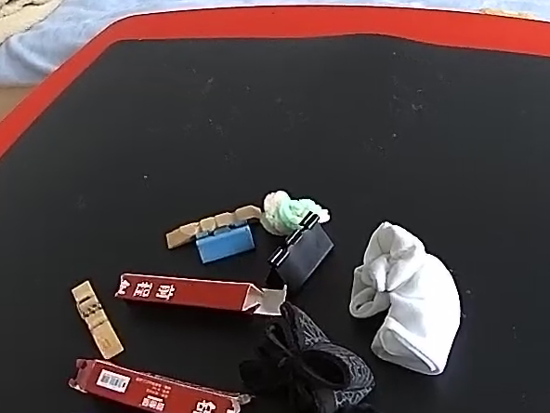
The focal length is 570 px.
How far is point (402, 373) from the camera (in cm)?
26.1
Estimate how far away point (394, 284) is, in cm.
25.6
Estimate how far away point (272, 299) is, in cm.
28.9
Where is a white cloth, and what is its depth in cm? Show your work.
Location: (402, 282)
Opposite edges: (384, 359), (426, 251)
Size in the image = √((426 - 384)² + (359 - 251)²) = 116 px
Physical size ≈ 5.2 cm
Depth = focal length × physical size / size in the image = 570 × 5.2 / 116 = 25.6 cm
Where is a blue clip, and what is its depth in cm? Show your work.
Location: (232, 240)
Opposite edges: (198, 251), (251, 235)
Size in the image = √((251 - 198)² + (251 - 235)²) = 55 px
Physical size ≈ 3.2 cm
Depth = focal length × physical size / size in the image = 570 × 3.2 / 55 = 33.2 cm
